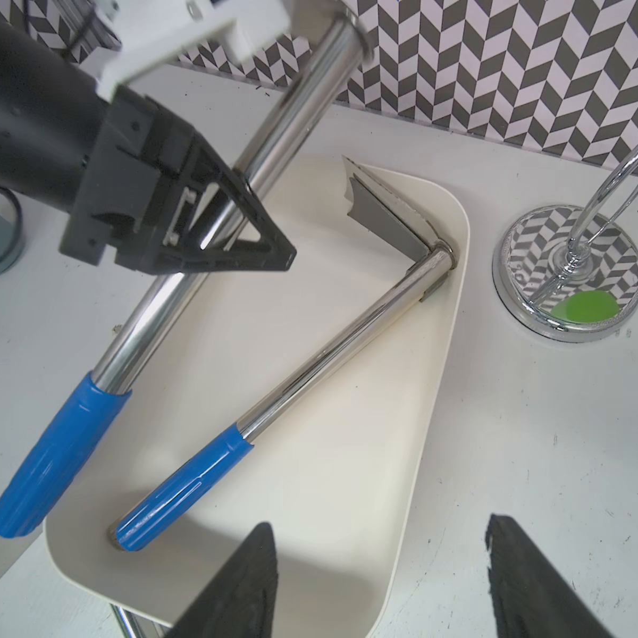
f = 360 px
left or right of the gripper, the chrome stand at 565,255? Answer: Right.
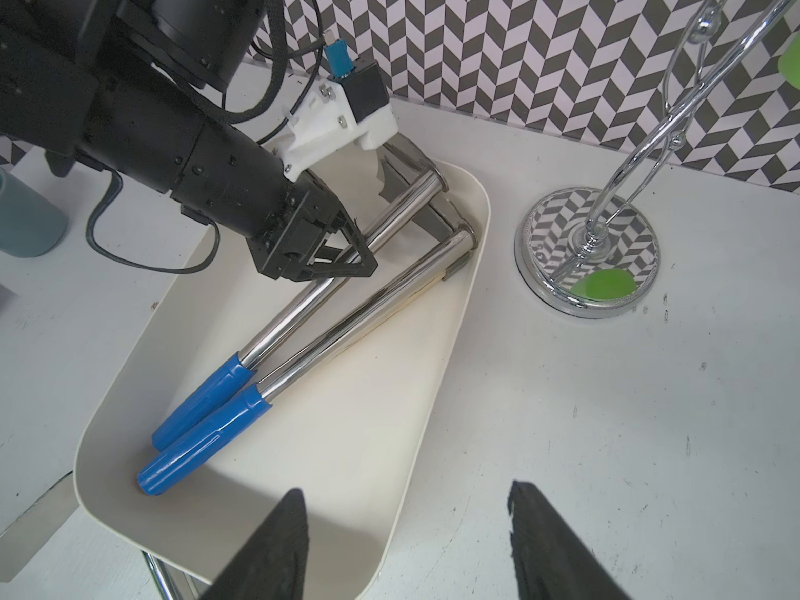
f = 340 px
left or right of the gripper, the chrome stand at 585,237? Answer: Right.
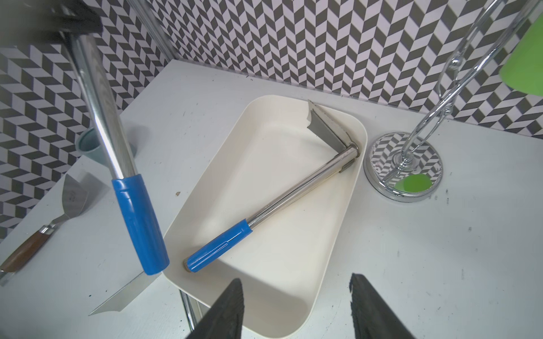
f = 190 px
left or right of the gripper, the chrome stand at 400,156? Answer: Right.
